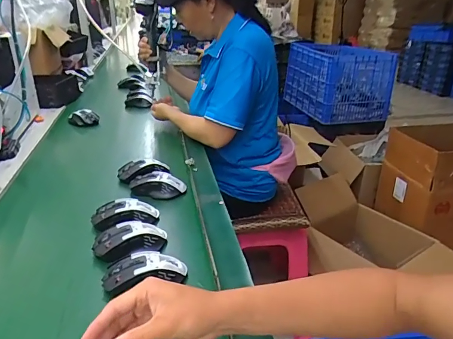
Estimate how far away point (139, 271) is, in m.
0.532
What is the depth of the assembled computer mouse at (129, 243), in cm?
62.2
